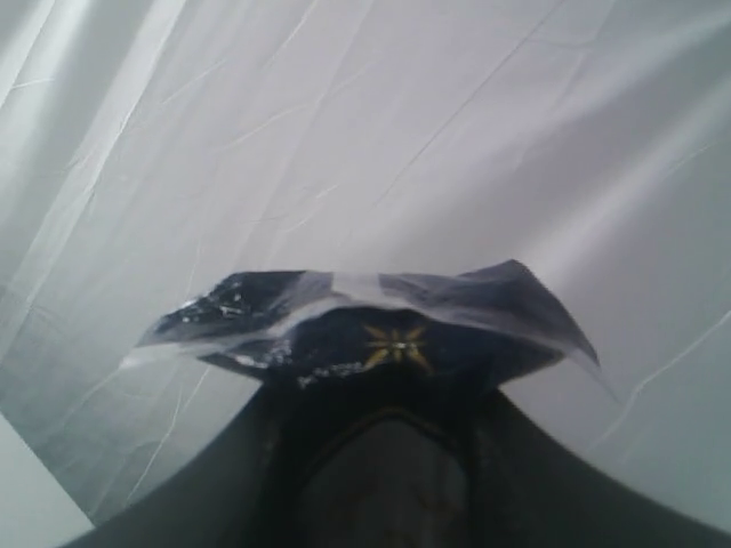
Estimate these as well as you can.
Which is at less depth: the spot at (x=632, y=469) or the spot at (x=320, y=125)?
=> the spot at (x=632, y=469)
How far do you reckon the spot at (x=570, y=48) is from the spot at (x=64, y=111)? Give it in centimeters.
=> 76.5cm
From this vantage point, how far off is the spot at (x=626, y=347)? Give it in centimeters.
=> 56.4cm
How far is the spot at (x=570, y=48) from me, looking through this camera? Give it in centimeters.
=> 61.0cm
